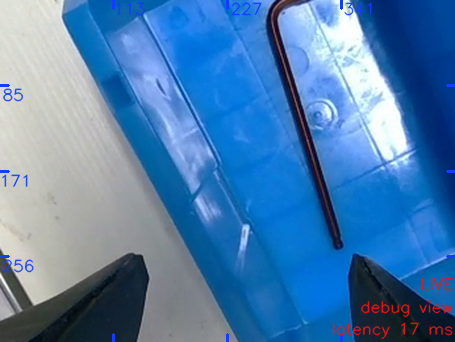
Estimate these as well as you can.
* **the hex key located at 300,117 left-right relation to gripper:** Right
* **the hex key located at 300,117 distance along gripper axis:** 14 cm
